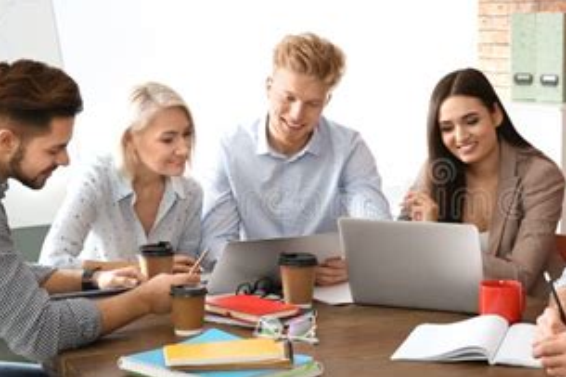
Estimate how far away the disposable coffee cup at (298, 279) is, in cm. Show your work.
Edges: (298, 252), (298, 305)
Physical size ≈ 12.3 cm
Size in pixels = 305 - 252 = 53 px
Focal length ≈ 1250 px
Distance = focal length × physical size / size in pixels = 1250 × 12.3 / 53 = 290.1 cm
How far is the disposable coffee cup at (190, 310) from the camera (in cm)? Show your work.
Edges: (189, 284), (189, 337)
Physical size ≈ 10.9 cm
Size in pixels = 337 - 284 = 53 px
Distance = focal length × physical size / size in pixels = 1250 × 10.9 / 53 = 257.1 cm
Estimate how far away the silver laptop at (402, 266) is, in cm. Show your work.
Edges: (344, 260), (483, 268)
Physical size ≈ 31.4 cm
Size in pixels = √((483 - 344)² + (268 - 260)²) = 139 px
Distance = focal length × physical size / size in pixels = 1250 × 31.4 / 139 = 282.4 cm
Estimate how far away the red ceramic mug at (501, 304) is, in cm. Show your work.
Edges: (478, 301), (525, 301)
Physical size ≈ 9.9 cm
Size in pixels = 525 - 478 = 47 px
Distance = focal length × physical size / size in pixels = 1250 × 9.9 / 47 = 263.3 cm
